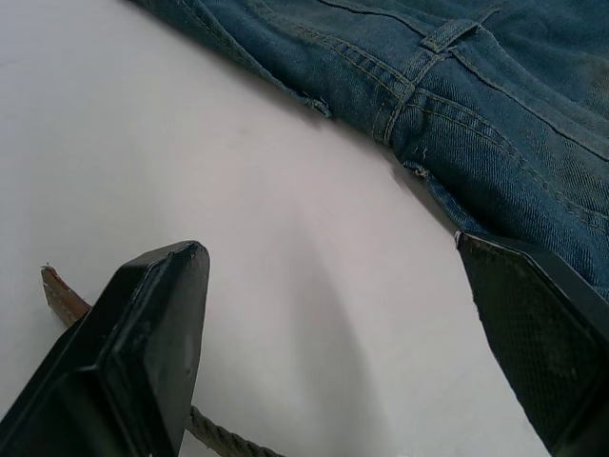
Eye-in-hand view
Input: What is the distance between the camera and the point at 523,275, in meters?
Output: about 0.071 m
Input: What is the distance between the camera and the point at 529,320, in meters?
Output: about 0.070 m
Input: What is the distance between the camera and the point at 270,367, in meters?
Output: about 0.135 m
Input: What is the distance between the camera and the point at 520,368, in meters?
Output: about 0.073 m
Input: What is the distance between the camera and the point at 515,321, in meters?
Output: about 0.074 m
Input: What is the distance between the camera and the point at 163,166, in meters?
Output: about 0.181 m
